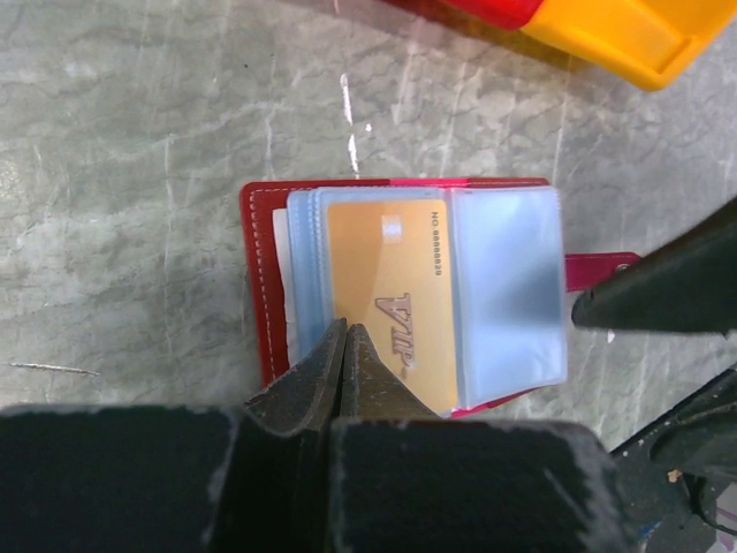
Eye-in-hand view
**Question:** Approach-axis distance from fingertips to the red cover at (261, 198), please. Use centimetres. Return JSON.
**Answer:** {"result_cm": 3.1}

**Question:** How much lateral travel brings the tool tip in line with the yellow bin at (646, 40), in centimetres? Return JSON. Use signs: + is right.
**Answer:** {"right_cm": 13.6}

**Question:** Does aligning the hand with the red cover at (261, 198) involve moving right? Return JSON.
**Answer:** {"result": false}

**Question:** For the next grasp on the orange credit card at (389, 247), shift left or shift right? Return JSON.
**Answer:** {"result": "right"}

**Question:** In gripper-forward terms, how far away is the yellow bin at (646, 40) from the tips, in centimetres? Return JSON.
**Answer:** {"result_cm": 14.2}

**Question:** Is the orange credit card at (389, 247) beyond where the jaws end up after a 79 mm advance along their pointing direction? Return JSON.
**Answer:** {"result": false}

